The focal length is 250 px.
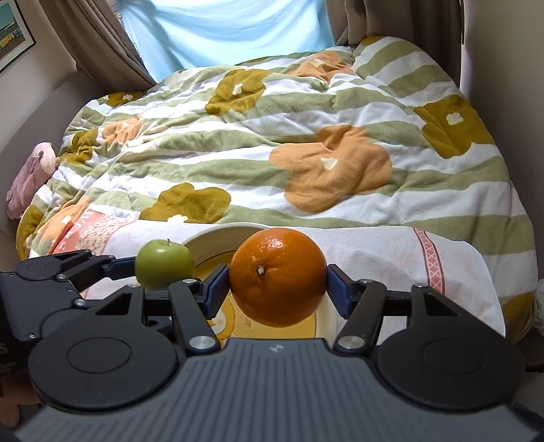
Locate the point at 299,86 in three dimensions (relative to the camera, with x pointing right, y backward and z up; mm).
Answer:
(73, -688, 362)

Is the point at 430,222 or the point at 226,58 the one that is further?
the point at 226,58

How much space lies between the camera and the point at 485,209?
347 millimetres

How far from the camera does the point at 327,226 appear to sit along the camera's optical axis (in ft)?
1.549

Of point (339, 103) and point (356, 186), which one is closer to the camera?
point (356, 186)

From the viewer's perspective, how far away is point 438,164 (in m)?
0.472

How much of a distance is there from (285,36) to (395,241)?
1257 millimetres

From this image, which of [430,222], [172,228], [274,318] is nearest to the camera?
[274,318]

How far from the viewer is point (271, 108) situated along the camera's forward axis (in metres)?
0.683

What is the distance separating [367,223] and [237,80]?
68.1 centimetres

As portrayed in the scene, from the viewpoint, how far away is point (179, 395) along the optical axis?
0.038 m

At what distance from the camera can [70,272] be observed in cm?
14.2

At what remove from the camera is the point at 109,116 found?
105.0 cm

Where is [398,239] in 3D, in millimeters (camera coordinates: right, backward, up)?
(133, -249, -33)

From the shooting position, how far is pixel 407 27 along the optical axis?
72.0 centimetres

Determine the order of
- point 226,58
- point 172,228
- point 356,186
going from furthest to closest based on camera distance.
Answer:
point 226,58 > point 356,186 > point 172,228

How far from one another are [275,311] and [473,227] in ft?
1.401

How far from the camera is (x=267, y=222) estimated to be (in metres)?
0.505

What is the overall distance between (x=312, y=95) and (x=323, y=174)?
272 mm

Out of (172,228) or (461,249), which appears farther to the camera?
(172,228)

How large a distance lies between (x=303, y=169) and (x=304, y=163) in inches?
0.67

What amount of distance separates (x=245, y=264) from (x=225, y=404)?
0.088 m

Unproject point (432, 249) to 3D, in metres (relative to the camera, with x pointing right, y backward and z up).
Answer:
(0.165, -0.227, -0.042)
